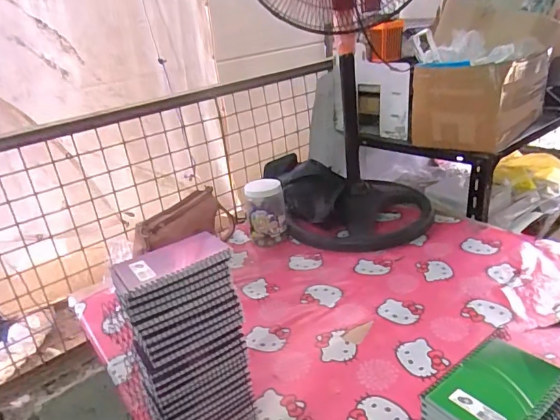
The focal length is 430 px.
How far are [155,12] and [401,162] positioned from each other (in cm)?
142.3

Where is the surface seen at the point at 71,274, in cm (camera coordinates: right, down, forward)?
(-49.8, 15.4, 101.9)

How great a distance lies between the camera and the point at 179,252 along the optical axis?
588 mm

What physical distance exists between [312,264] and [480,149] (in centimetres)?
49.6

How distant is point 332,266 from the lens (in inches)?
39.82

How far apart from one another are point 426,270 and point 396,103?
1.705 ft

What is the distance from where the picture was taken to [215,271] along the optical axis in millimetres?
540

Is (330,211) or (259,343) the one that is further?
(330,211)

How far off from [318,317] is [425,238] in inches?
14.80

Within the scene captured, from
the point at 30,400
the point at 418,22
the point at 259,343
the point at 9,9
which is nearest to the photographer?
the point at 259,343

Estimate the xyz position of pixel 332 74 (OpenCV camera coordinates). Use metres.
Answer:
(0.162, -0.422, 1.357)

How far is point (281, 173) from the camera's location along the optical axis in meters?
1.251

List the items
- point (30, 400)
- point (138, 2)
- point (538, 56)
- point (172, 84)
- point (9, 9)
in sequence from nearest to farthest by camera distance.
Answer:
point (30, 400), point (538, 56), point (9, 9), point (138, 2), point (172, 84)

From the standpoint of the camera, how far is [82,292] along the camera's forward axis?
1.026 m

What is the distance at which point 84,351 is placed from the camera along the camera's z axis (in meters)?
1.071

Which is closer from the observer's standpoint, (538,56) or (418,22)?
(538,56)

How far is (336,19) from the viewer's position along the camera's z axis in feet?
3.337

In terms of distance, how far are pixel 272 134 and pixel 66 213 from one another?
2.038ft

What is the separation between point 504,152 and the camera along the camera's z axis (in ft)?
3.656

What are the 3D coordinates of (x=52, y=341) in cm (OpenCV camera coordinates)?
(-54.9, 31.8, 102.9)

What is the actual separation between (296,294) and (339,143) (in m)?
0.688

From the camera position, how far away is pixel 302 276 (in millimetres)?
983

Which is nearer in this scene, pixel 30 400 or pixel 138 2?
pixel 30 400
